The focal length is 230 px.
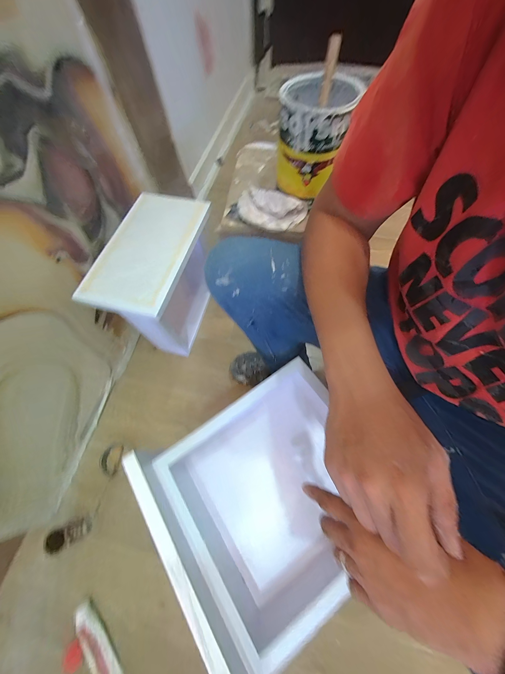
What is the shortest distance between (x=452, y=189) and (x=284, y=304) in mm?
208

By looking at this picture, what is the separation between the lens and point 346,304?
264 millimetres

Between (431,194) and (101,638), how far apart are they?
38.94 inches

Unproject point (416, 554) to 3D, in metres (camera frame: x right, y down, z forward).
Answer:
(0.107, 0.142, 0.151)

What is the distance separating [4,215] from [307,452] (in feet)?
2.31

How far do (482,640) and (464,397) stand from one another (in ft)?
0.65

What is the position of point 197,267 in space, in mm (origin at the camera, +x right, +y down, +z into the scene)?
(-202, -257, 851)

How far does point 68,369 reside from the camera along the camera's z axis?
604 mm

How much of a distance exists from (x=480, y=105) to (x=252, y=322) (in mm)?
297

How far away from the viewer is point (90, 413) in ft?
2.24

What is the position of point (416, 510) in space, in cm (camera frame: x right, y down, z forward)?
(11.2, 11.9, 15.8)

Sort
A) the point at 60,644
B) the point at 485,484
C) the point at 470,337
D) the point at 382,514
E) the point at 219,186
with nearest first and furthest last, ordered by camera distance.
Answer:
the point at 382,514
the point at 470,337
the point at 485,484
the point at 60,644
the point at 219,186

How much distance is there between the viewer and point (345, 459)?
0.20 metres

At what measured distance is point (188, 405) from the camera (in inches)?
29.18

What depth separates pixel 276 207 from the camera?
571 millimetres

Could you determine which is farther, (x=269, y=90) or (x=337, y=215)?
(x=269, y=90)

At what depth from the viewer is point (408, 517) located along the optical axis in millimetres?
158

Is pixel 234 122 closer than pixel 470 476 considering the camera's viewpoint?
No

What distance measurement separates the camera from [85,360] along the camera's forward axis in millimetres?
641

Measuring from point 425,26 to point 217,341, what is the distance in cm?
74.5

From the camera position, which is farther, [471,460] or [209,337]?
[209,337]

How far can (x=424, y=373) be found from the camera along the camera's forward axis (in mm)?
307

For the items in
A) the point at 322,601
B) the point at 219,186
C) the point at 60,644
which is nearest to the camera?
the point at 322,601
